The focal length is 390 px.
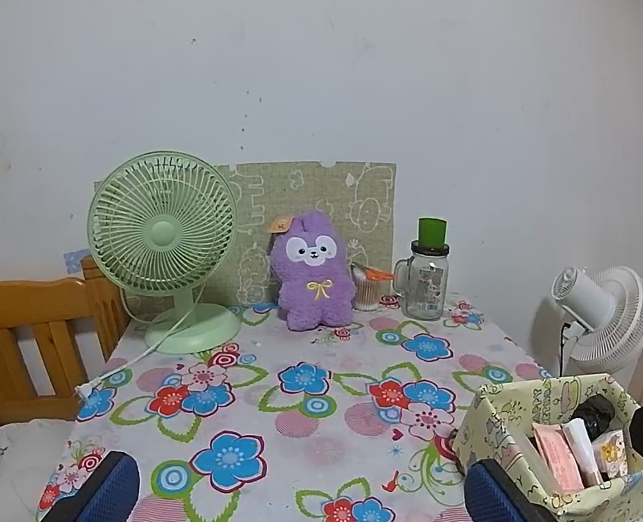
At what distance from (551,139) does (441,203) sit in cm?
36.5

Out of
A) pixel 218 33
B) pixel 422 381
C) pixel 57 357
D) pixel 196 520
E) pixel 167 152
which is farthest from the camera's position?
pixel 57 357

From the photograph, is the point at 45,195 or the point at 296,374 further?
the point at 45,195

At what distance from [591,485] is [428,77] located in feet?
2.50

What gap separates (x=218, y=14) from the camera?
63.6 centimetres

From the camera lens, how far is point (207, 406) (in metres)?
0.47

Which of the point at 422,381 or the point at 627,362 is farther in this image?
the point at 627,362

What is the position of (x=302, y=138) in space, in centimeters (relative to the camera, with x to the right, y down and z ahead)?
(-3.3, -24.0, 74.0)

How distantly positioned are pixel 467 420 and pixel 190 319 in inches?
19.29

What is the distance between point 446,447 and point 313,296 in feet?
1.16

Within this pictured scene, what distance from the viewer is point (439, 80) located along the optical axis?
752 mm

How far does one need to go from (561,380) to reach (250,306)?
23.48 inches

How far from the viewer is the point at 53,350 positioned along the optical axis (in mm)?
700

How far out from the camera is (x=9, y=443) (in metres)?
0.48

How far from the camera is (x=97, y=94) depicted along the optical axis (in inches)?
24.72

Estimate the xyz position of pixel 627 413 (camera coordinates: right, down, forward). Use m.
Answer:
(0.345, 0.144, 0.314)

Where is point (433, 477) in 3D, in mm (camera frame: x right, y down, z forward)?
(122, 221, 355)

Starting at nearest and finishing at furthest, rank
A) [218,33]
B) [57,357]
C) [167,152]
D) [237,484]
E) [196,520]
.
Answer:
[196,520]
[237,484]
[167,152]
[218,33]
[57,357]

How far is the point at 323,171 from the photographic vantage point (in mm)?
767

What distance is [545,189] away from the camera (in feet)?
2.84

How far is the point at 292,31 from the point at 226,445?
28.27 inches

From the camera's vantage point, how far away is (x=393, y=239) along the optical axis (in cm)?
83.2
